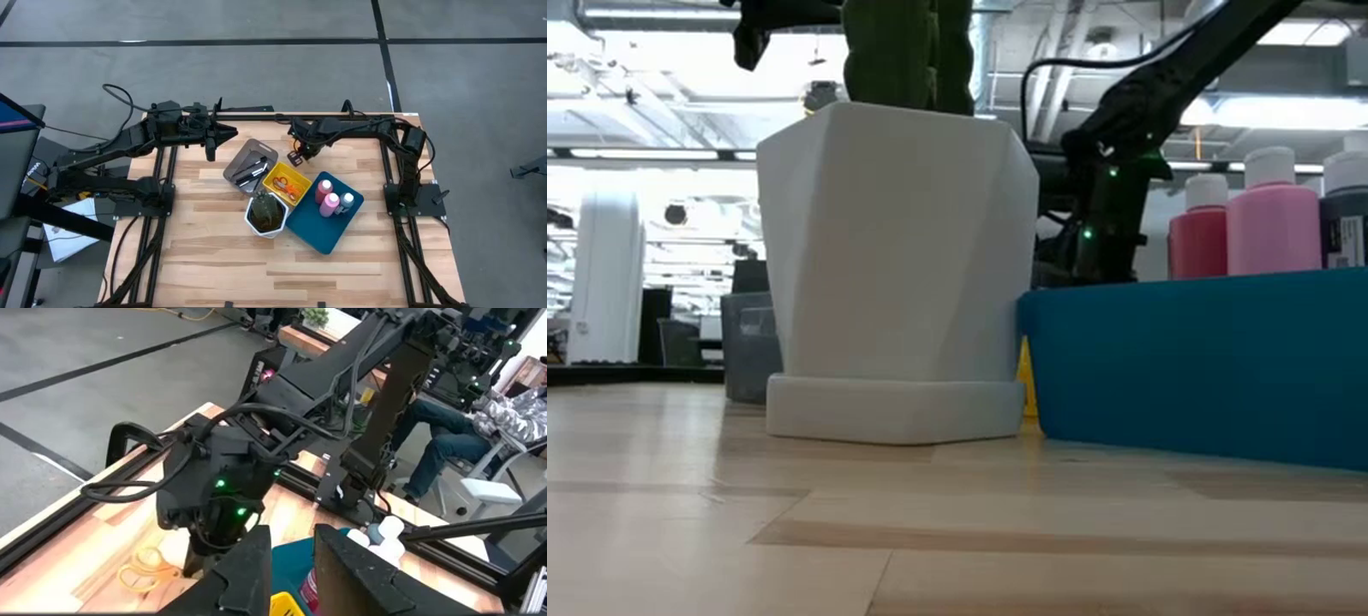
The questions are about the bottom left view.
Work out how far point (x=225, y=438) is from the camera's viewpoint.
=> about 32.9 centimetres
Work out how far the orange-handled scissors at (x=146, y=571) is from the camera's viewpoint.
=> about 46.9 centimetres
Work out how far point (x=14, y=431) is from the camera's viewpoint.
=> about 185.1 centimetres
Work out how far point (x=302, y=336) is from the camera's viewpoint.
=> about 192.7 centimetres
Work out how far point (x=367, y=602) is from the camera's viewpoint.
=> about 6.5 centimetres
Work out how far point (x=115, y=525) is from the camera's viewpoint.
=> about 51.6 centimetres
